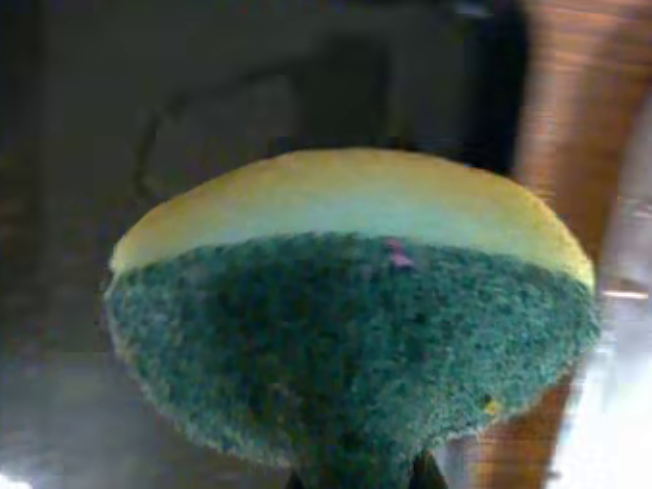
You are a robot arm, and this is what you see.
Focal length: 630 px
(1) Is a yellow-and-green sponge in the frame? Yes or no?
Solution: yes
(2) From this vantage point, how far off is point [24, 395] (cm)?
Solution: 23.0 centimeters
